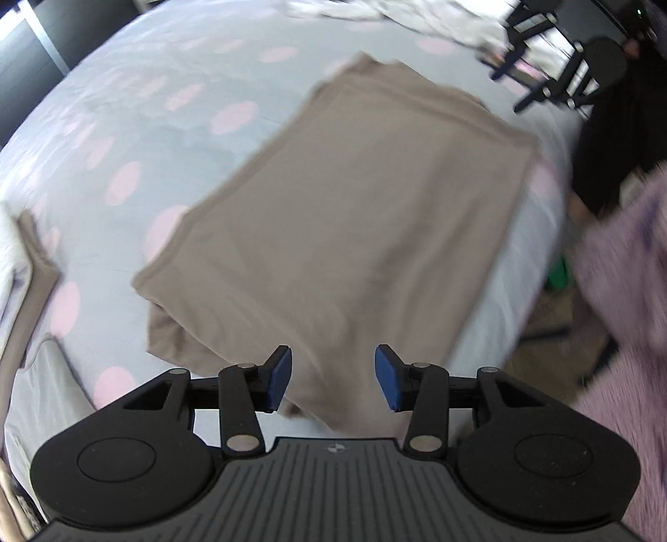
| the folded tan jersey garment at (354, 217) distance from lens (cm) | 25.2 |
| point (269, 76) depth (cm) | 37.8 |
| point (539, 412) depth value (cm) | 6.3 |
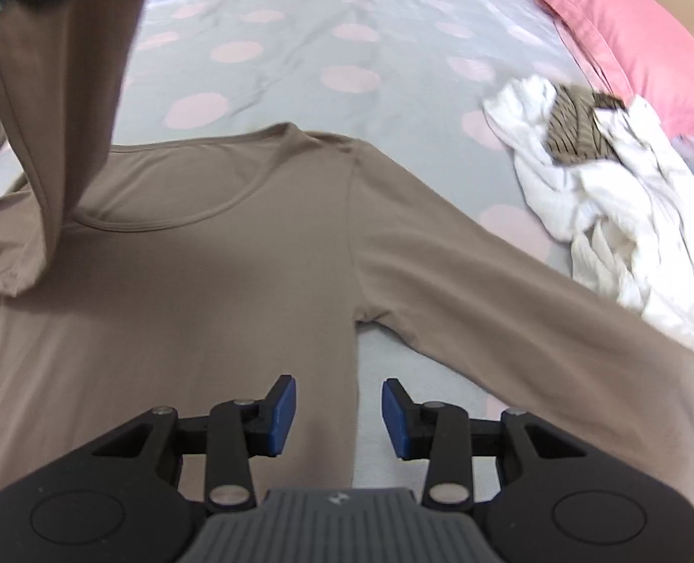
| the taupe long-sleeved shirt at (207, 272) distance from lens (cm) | 26.1 |
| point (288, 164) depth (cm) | 31.9 |
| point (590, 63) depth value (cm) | 52.1 |
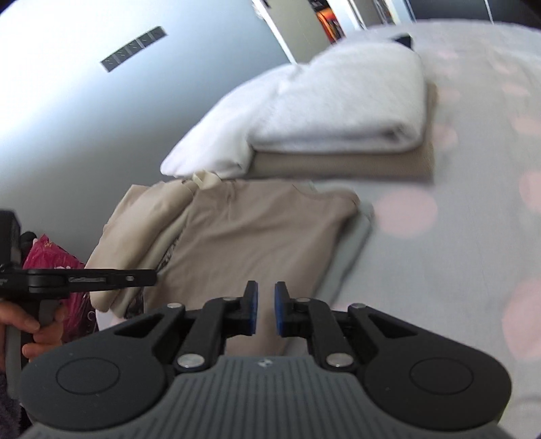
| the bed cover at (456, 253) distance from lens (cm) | 18.4 |
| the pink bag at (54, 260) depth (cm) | 82.6 |
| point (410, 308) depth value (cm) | 18.1 |
